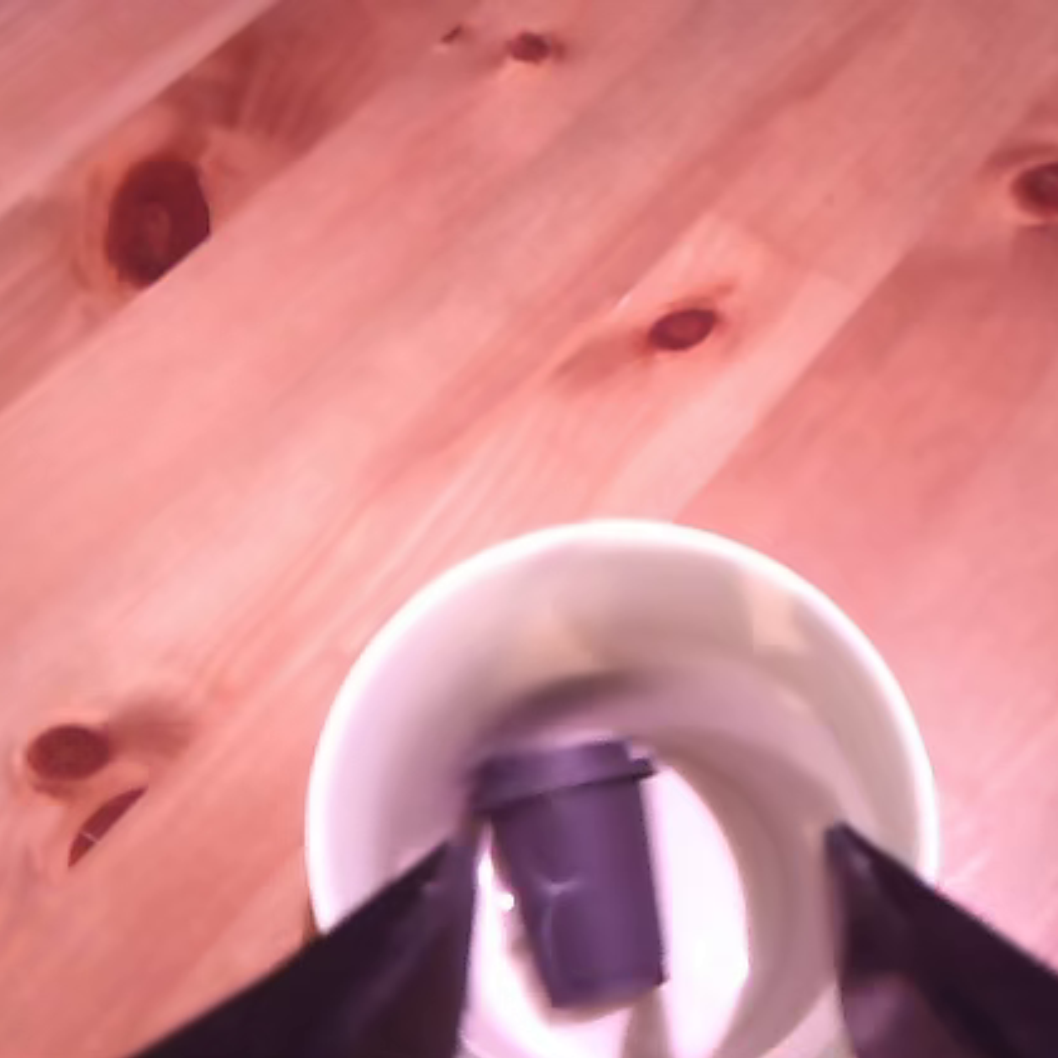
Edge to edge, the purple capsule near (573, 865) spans 1.1 inches.
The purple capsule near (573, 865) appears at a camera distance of 7.9 inches.
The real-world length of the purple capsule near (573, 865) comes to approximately 1.8 inches.
